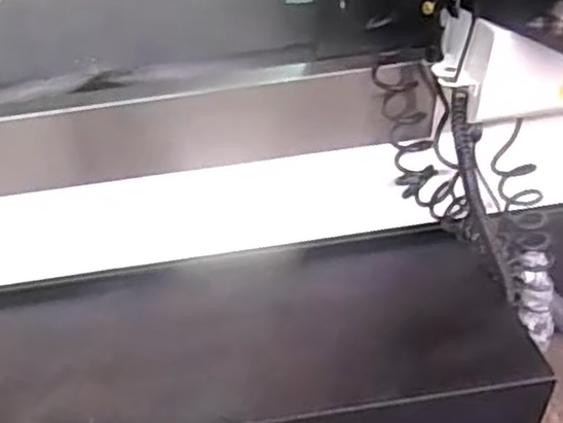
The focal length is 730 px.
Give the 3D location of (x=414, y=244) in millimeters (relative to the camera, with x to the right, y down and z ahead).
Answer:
(269, 67, 1556)

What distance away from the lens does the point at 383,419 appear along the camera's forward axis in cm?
146.2

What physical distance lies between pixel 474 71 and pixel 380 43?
0.574ft

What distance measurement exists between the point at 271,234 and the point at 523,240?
525 mm

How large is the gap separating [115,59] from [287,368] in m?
0.773

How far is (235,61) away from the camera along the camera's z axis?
1640mm

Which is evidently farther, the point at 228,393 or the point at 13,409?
the point at 228,393

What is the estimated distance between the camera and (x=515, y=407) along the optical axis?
1.439m

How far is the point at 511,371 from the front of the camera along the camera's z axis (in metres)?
1.499

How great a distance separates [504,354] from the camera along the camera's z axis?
4.952ft

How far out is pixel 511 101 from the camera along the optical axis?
131.4cm

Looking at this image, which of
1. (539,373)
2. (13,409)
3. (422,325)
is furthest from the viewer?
(422,325)

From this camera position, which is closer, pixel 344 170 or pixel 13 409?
pixel 13 409

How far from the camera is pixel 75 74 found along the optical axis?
1585mm

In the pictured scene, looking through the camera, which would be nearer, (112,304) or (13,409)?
(13,409)

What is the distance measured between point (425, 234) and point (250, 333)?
41.6 cm

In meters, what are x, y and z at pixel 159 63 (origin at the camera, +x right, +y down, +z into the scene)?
(-0.276, -0.336, 1.635)

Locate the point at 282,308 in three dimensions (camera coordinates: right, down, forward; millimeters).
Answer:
(-2, 202, 1553)

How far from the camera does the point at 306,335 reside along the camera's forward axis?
61.20 inches

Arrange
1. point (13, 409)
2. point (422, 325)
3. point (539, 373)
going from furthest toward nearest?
point (422, 325) > point (539, 373) > point (13, 409)

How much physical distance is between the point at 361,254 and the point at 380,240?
1.96 inches

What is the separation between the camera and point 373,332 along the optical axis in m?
1.555

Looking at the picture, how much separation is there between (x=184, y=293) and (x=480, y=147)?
658mm
